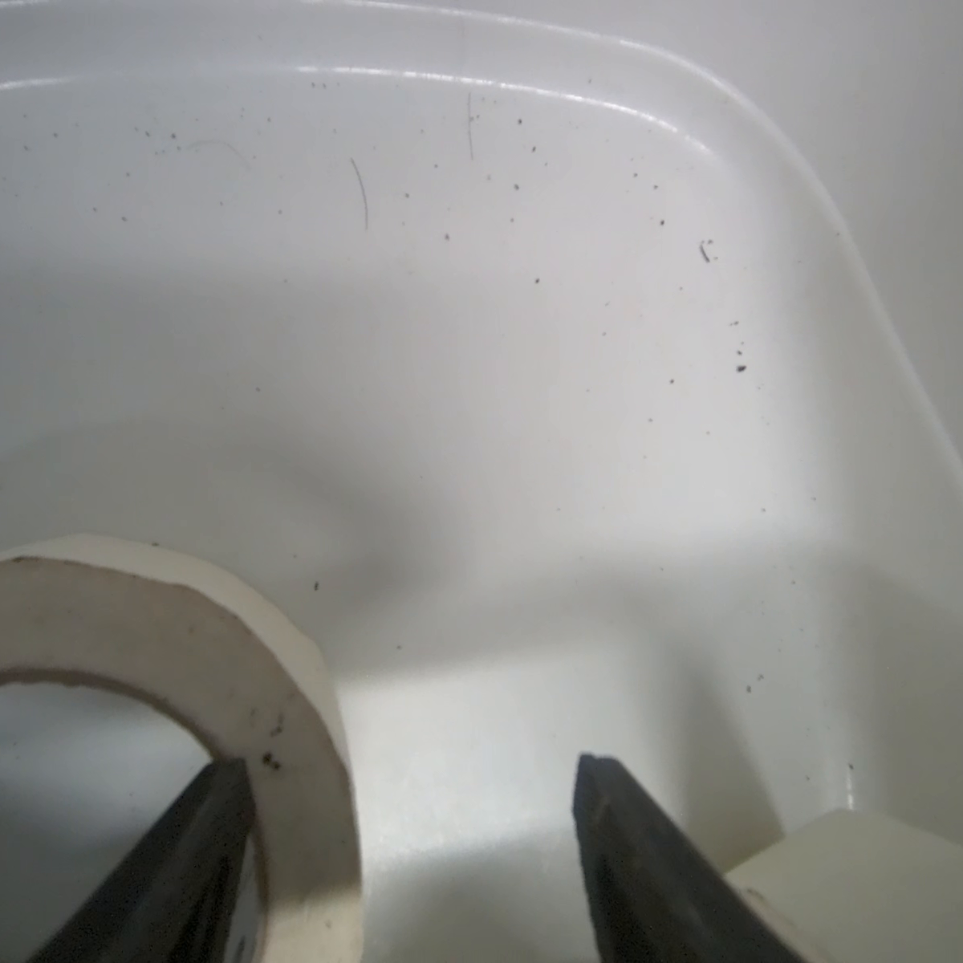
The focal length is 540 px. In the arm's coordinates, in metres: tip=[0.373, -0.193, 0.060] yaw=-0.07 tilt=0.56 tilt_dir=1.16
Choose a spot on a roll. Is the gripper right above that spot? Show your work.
Roll: at (87, 610)
Where the gripper would land: (370, 703)
Error right in the picture: about -0.051 m
Error up in the picture: about 0.031 m
Picture right, in the arm's axes = (cos(yaw), sin(yaw)) = (cos(-0.07), sin(-0.07)) = (0.998, -0.070)
Picture up, in the arm's axes = (-sin(yaw), cos(yaw)) = (0.070, 0.998)
Move = error right * picture right + error up * picture up = -0.051 * (0.998, -0.070) + 0.031 * (0.070, 0.998) = (-0.049, 0.035) m
Goal = tip + move = (0.373, -0.193) + (-0.049, 0.035) = (0.324, -0.158) m
Distance to move = sqrt((-0.049)^2 + 0.035^2) = 0.060 m
Lined up (within 0.02 m)? 0.060 >= 0.02, so no
